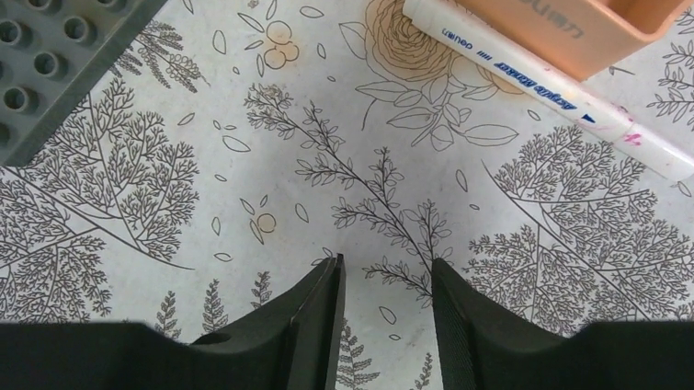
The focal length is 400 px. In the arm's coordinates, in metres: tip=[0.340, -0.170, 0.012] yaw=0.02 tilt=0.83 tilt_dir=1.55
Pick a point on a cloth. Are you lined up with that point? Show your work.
Cloth: pixel (276, 171)
Where the gripper would land if lowered straight down: (385, 260)
Gap right in the picture ≈ -0.042 m
Gap up in the picture ≈ 0.034 m
Picture right, in the arm's axes = (cos(yaw), sin(yaw)) = (cos(0.02), sin(0.02)) = (1.000, 0.020)
Picture up, in the arm's axes = (-sin(yaw), cos(yaw)) = (-0.020, 1.000)
Move = gap right * picture right + gap up * picture up = -0.042 * (1.000, 0.020) + 0.034 * (-0.020, 1.000) = (-0.043, 0.033) m
New position = tip + move = (0.340, -0.170) + (-0.043, 0.033) = (0.297, -0.137) m
Length of the move = sqrt((-0.043)^2 + 0.033^2) = 0.054 m
Lined up (within 0.02 m)? 0.054 >= 0.02, so no
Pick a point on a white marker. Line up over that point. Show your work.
White marker: pixel (551, 84)
Where the gripper would land if lowered straight down: (385, 260)
Gap right in the picture ≈ 0.059 m
Gap up in the picture ≈ 0.065 m
Picture right, in the arm's axes = (cos(yaw), sin(yaw)) = (cos(0.02), sin(0.02)) = (1.000, 0.020)
Picture up, in the arm's axes = (-sin(yaw), cos(yaw)) = (-0.020, 1.000)
Move = gap right * picture right + gap up * picture up = 0.059 * (1.000, 0.020) + 0.065 * (-0.020, 1.000) = (0.058, 0.066) m
New position = tip + move = (0.340, -0.170) + (0.058, 0.066) = (0.398, -0.104) m
Length of the move = sqrt(0.058^2 + 0.066^2) = 0.088 m
Lined up already (within 0.02 m)? 0.088 >= 0.02, so no
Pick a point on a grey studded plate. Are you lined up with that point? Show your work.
Grey studded plate: pixel (55, 51)
Where the gripper would land if lowered straight down: (385, 260)
Gap right in the picture ≈ -0.117 m
Gap up in the picture ≈ 0.076 m
Picture right, in the arm's axes = (cos(yaw), sin(yaw)) = (cos(0.02), sin(0.02)) = (1.000, 0.020)
Picture up, in the arm's axes = (-sin(yaw), cos(yaw)) = (-0.020, 1.000)
Move = gap right * picture right + gap up * picture up = -0.117 * (1.000, 0.020) + 0.076 * (-0.020, 1.000) = (-0.119, 0.074) m
New position = tip + move = (0.340, -0.170) + (-0.119, 0.074) = (0.221, -0.096) m
Length of the move = sqrt((-0.119)^2 + 0.074^2) = 0.140 m
Lined up (within 0.02 m)? 0.140 >= 0.02, so no
